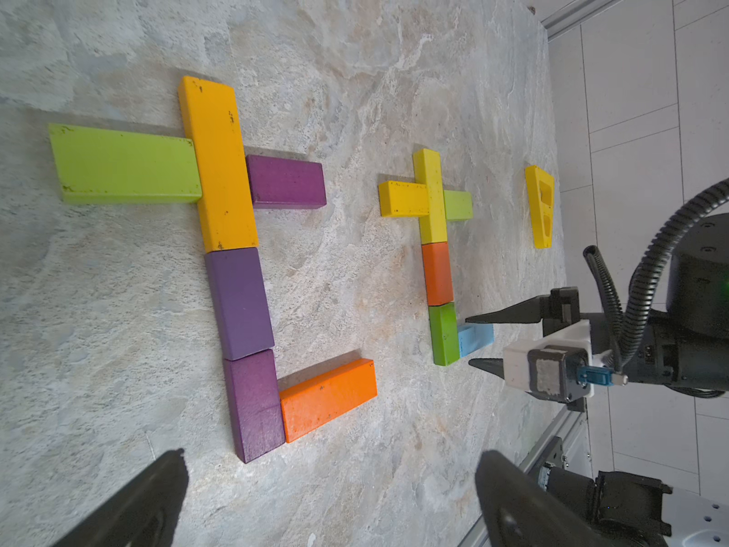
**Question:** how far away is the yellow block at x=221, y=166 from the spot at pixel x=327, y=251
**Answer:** 9.6 cm

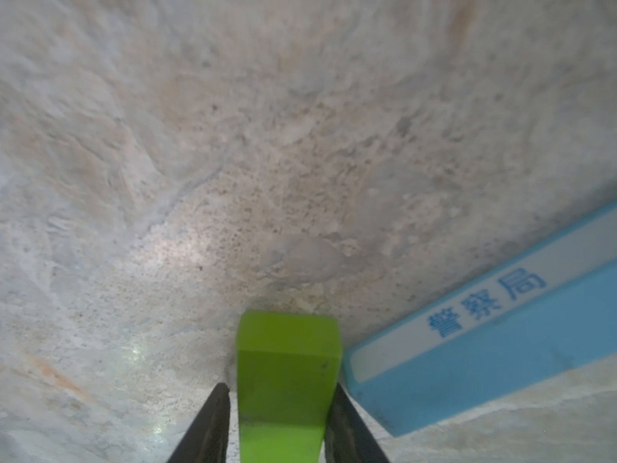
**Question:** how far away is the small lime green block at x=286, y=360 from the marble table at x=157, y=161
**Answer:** 6.0 cm

